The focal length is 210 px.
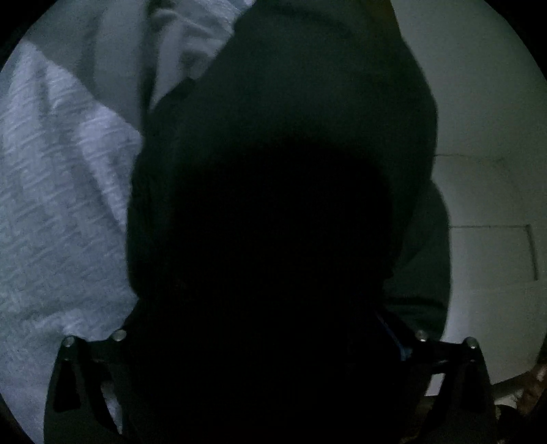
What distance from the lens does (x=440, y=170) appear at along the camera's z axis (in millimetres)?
1485
